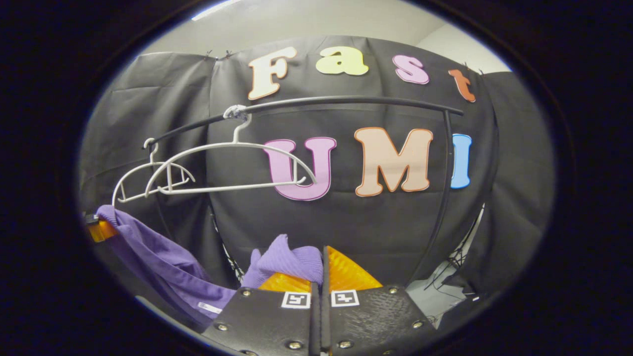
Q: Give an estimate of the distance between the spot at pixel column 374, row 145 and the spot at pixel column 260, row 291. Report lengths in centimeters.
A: 60.5 centimeters.
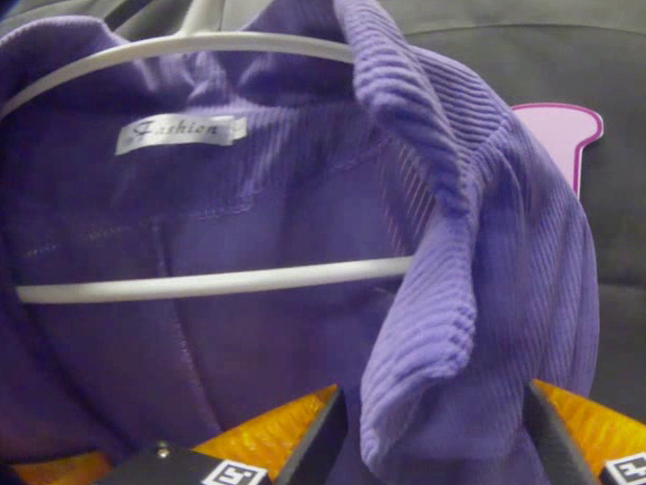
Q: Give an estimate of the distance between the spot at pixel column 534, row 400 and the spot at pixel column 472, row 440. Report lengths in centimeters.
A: 4.8 centimeters.
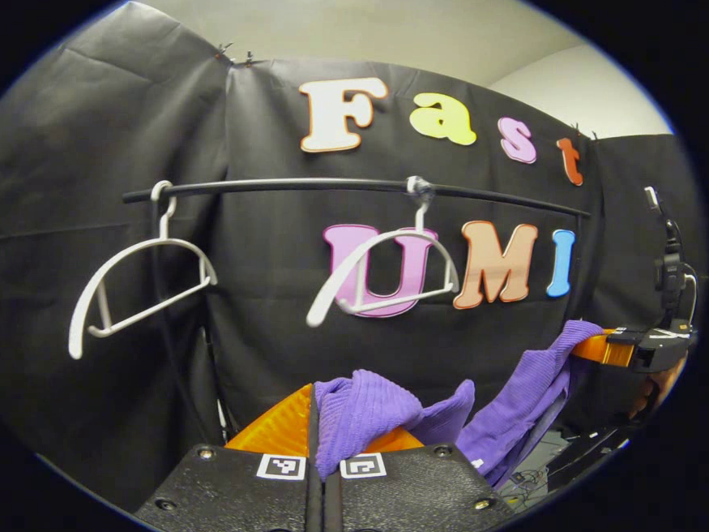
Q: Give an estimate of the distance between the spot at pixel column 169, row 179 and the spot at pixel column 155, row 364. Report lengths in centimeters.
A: 46.8 centimeters.
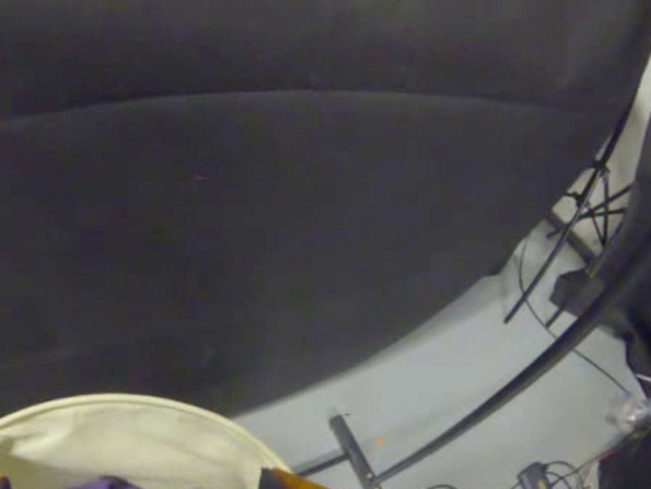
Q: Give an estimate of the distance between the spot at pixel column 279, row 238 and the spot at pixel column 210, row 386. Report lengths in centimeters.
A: 36.1 centimeters.
